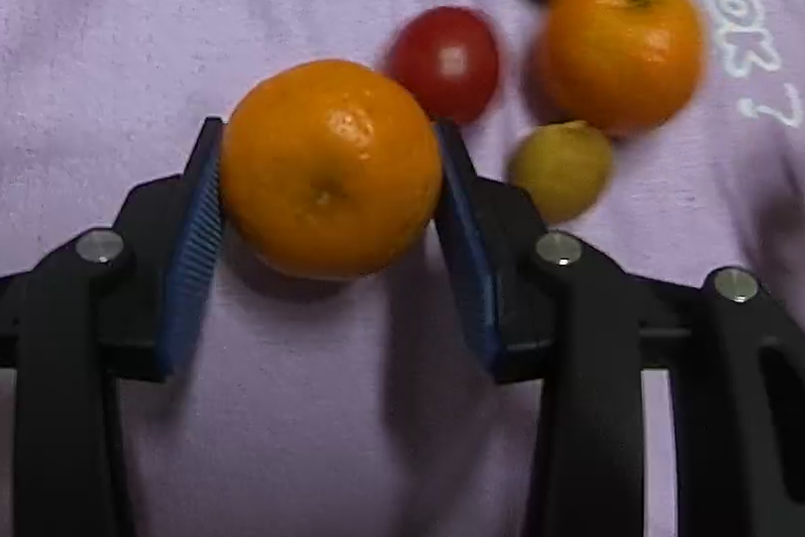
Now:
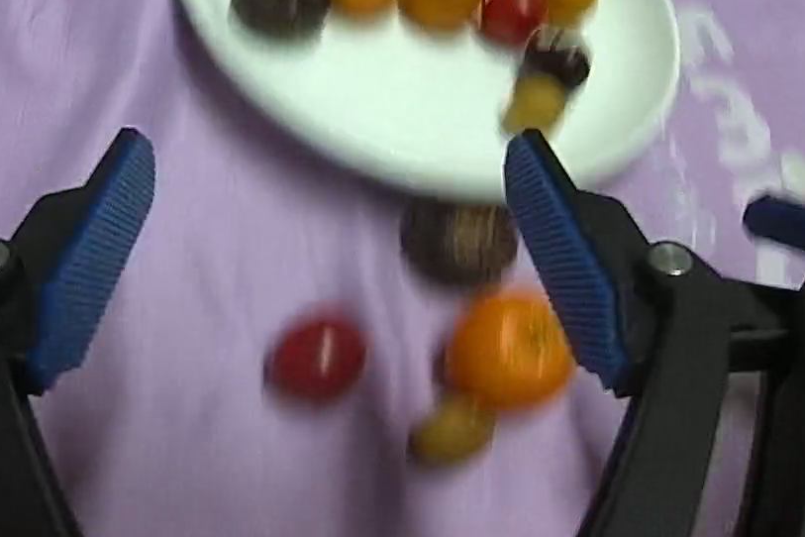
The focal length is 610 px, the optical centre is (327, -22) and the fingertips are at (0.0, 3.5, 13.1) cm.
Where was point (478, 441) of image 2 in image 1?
[591, 193]
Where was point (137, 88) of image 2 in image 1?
out of view
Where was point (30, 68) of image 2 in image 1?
out of view
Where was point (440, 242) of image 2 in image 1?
out of view
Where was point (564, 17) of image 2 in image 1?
out of view
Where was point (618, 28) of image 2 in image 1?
out of view
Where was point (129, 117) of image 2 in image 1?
out of view
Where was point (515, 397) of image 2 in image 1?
[645, 97]
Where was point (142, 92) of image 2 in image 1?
out of view
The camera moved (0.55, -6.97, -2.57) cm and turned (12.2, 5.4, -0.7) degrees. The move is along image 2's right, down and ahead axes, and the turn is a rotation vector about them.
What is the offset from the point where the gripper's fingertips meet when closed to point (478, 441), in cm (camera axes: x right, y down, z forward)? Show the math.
In image 1: (591, 193)
Lens distortion: too large to triangulate
Depth by eye ≈ 13.9 cm
Right of the camera ≈ 4.5 cm
Down from the camera ≈ 13.8 cm
From the fingertips = (right, down, depth) − fingertips = (4.5, 13.8, 13.9) − (0.0, 3.5, 13.1) = (4.5, 10.3, 0.8) cm
If I closed now, would that point be between the fingertips? no
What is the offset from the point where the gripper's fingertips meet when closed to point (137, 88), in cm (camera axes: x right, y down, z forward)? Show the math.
In image 1: out of view, so can't triangulate
Depth by eye ≈ 22.3 cm
Right of the camera ≈ -7.3 cm
Down from the camera ≈ 4.2 cm
From the fingertips = (right, down, depth) − fingertips = (-7.3, 4.2, 22.3) − (0.0, 3.5, 13.1) = (-7.3, 0.7, 9.2) cm
If I closed now, would that point be between the fingertips? no
